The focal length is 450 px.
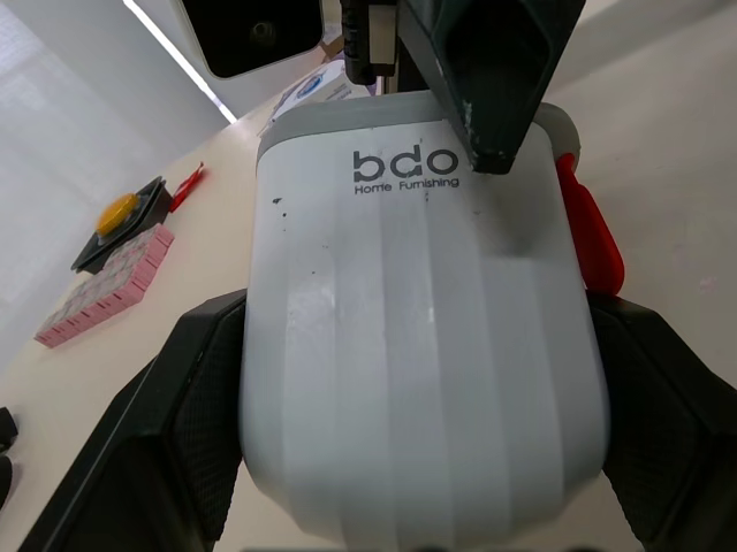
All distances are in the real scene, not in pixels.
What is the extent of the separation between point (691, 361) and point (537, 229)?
0.030m

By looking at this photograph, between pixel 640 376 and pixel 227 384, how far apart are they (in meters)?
0.065

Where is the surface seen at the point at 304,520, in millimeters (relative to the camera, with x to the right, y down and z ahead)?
(-10, 38, 68)

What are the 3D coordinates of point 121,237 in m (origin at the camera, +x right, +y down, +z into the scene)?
(-0.272, -0.042, 0.490)

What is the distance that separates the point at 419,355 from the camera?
6.7 centimetres

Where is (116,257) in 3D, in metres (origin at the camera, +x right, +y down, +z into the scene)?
(-0.262, -0.020, 0.463)

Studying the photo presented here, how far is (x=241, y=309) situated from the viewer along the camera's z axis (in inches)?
3.31

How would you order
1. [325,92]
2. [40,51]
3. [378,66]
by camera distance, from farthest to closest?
[40,51]
[325,92]
[378,66]

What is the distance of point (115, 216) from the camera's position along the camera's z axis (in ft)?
1.709

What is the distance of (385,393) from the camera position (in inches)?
2.60

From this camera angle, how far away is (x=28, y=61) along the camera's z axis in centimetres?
78.3

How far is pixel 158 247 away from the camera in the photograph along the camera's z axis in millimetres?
445

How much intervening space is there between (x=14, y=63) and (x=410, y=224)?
99.0 cm

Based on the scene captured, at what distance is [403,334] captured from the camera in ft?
0.226

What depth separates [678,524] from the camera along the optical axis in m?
0.061

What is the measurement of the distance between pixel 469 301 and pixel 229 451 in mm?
46

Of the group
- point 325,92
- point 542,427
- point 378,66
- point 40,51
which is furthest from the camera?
point 40,51

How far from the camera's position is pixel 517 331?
68mm

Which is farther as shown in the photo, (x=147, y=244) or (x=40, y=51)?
(x=40, y=51)

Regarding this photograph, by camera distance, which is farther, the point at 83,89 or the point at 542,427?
the point at 83,89

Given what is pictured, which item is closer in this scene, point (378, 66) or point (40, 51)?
point (378, 66)

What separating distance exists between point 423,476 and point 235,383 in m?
0.036
